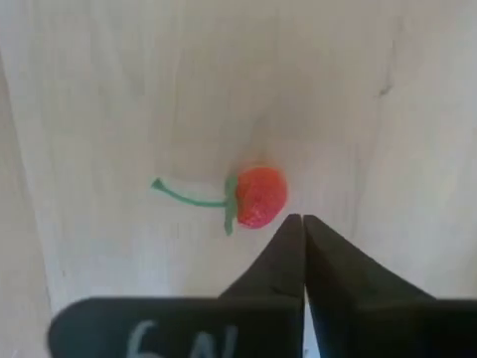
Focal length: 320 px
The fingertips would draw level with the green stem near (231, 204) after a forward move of 3.2 cm.
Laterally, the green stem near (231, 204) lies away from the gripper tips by 2.5 cm to the left.
